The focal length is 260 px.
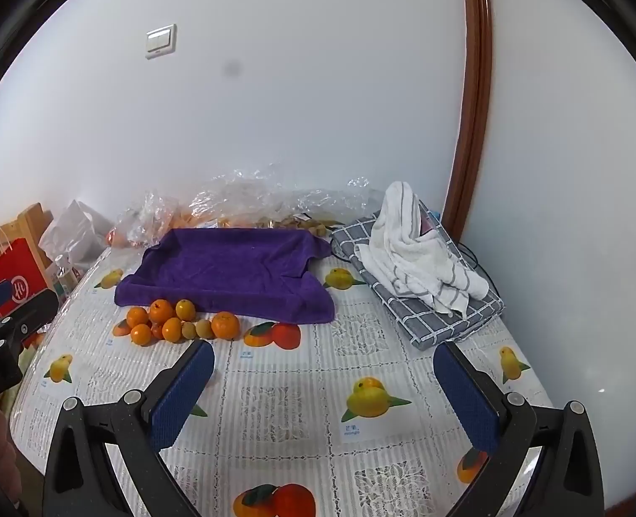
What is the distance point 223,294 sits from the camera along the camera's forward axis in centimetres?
37.1

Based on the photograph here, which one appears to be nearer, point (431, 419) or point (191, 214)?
point (431, 419)

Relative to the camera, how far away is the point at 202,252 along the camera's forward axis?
0.52 meters

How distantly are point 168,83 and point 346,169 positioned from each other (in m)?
0.52

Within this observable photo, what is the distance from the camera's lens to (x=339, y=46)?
17.43 inches

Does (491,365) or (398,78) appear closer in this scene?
(491,365)

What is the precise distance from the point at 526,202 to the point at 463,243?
26.1cm

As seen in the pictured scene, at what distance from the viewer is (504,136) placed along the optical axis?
434 millimetres

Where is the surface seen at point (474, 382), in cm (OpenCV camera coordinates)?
(5.5, 4.3, 7.1)

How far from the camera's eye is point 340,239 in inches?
20.53

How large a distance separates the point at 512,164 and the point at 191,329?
0.69 meters

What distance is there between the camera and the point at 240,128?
0.54 meters

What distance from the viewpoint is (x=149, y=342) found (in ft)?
1.05

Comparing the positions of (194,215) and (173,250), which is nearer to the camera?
(173,250)

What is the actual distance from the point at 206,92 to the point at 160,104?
13.0 cm

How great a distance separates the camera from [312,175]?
61.5 cm

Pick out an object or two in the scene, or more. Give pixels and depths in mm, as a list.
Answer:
- folded grey checked cloth (424, 318): 355 mm
- white striped towel (415, 251): 397 mm
- purple towel (231, 271): 468 mm

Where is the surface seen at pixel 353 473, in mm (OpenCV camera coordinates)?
(35, 220, 195)
